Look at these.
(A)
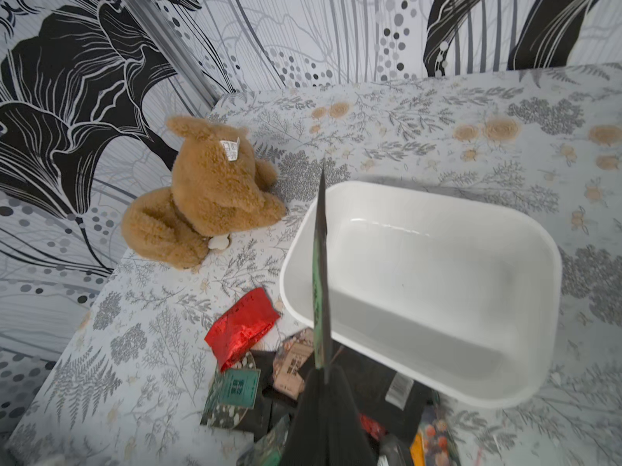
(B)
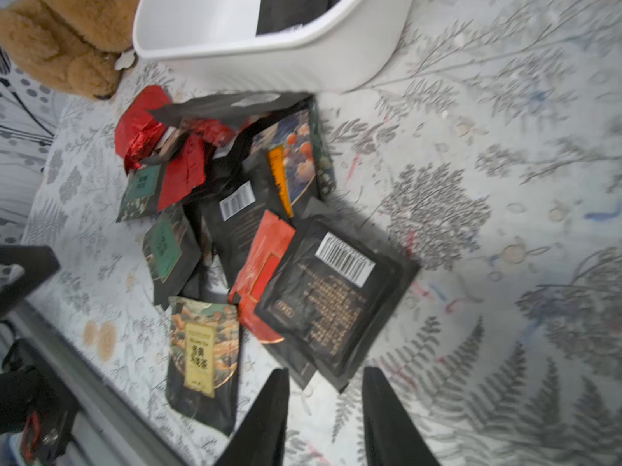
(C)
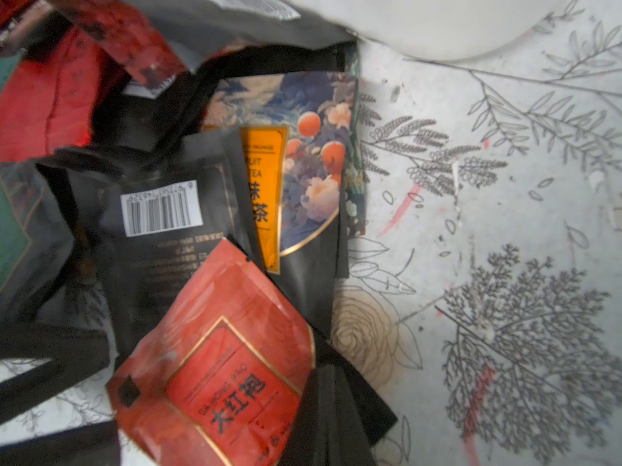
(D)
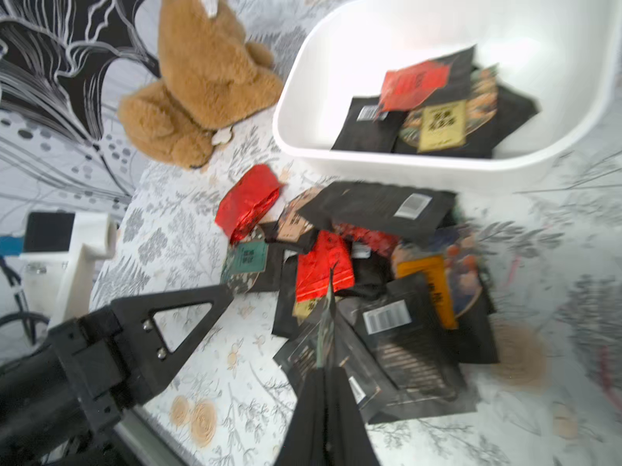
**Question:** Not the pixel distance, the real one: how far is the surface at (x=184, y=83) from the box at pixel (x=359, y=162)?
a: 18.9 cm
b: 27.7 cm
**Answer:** b

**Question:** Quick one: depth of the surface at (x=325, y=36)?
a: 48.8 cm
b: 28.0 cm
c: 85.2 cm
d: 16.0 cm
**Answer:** b

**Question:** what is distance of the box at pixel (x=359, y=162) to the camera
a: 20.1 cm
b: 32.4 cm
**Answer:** a

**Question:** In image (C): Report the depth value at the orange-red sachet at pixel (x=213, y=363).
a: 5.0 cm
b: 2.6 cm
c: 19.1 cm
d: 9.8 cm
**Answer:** d

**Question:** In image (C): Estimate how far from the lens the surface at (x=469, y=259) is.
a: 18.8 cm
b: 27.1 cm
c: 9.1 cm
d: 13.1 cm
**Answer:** c

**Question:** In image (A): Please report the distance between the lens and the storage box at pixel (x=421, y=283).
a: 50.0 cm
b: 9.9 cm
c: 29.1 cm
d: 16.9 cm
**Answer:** c

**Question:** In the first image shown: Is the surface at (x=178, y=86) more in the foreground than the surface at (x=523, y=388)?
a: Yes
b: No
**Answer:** b

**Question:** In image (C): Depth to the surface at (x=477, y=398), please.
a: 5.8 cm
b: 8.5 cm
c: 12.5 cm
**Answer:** b

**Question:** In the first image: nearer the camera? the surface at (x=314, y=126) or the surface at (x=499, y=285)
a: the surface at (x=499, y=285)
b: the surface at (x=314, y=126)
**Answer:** a

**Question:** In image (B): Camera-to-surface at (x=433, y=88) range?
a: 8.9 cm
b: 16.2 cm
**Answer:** b

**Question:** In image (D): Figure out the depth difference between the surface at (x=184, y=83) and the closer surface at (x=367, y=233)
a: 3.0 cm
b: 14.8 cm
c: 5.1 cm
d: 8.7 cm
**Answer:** b

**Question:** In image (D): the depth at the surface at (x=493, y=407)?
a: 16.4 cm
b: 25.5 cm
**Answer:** a

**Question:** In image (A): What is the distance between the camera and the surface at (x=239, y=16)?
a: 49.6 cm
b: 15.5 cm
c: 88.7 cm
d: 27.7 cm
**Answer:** a

